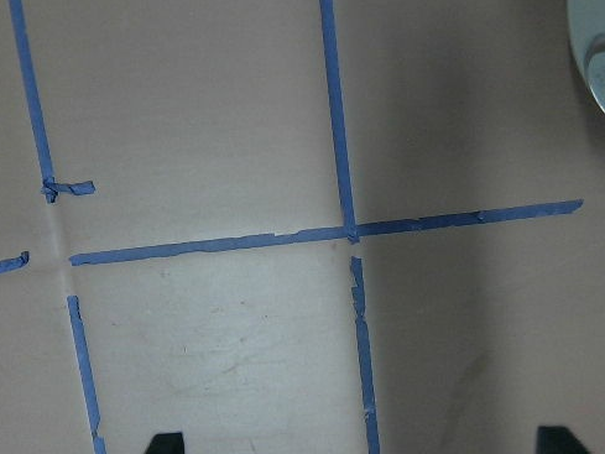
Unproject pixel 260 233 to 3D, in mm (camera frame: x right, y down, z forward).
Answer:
(-36, 5, 500)

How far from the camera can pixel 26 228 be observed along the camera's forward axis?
20.20 inches

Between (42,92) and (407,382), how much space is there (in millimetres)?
402

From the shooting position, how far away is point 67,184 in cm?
50.4

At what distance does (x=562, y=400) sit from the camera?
0.505m

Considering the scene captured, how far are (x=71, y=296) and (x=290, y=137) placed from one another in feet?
0.795

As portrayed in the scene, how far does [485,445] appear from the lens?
527mm

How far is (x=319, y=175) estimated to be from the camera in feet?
1.595

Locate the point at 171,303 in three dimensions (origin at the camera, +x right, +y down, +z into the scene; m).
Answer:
(-0.116, 0.068, 0.517)

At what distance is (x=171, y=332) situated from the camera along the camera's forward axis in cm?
52.3

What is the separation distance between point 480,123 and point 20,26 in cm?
38.3

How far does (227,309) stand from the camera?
515mm

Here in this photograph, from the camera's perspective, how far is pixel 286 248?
1.640 feet

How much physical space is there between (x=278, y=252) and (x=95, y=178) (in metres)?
0.169

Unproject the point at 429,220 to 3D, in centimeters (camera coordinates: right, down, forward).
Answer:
(10.8, -0.5, 48.8)

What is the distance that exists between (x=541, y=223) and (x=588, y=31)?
0.156 m

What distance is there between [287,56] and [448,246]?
20.7 cm

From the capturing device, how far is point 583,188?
47.1cm
